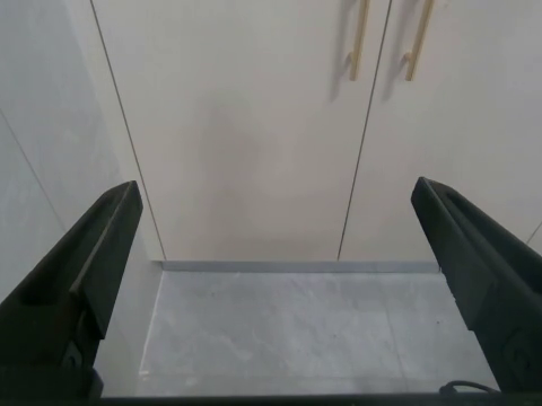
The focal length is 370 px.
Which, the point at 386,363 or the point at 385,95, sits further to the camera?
the point at 386,363

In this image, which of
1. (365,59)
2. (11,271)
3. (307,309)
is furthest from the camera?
(307,309)

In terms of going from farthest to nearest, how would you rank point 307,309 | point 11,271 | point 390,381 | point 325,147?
point 307,309, point 390,381, point 325,147, point 11,271

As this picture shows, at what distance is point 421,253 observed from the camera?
0.87 metres

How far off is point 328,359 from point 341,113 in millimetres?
533

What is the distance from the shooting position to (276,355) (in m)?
0.82

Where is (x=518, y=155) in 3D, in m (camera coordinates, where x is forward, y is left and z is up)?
(0.690, -0.449, 0.087)

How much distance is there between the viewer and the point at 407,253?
2.849 feet

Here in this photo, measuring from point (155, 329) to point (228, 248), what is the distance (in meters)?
0.26

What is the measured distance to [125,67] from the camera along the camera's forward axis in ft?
1.82

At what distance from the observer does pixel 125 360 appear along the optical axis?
71.4 centimetres

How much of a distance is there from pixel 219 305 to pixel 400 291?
45.3 centimetres

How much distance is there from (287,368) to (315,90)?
57.9 centimetres

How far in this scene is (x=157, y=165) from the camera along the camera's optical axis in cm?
67.4

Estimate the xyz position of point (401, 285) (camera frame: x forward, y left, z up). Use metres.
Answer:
(0.947, -0.327, -0.211)

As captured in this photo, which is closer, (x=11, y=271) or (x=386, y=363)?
(x=11, y=271)

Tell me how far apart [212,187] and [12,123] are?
37.1cm

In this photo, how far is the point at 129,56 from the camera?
0.55 meters

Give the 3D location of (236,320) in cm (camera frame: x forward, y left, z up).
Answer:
(87.2, 8.5, -28.2)

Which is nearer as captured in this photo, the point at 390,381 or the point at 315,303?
the point at 390,381

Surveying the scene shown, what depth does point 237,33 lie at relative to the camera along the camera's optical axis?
526 mm

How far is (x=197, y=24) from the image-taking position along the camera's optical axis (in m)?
0.52

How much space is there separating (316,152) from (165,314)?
0.54 m
